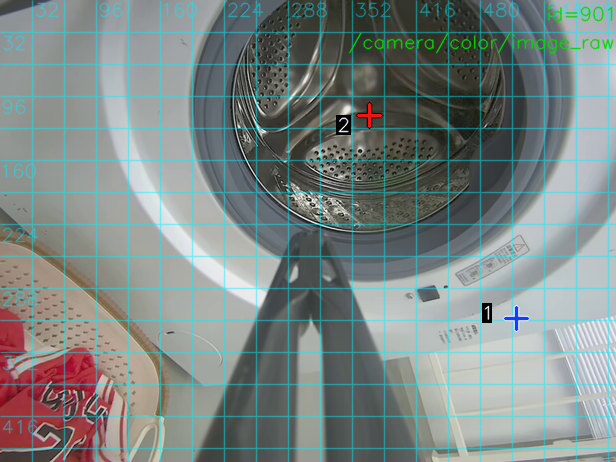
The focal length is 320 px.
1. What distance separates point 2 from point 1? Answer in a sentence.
A string stretched from point 2 to point 1 would measure 46.5 cm.
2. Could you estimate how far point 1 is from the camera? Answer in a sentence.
Point 1 lies at roughly 37.4 cm from the camera.
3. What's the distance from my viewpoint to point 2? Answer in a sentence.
The estimated depth of point 2 from the camera is 65.8 cm.
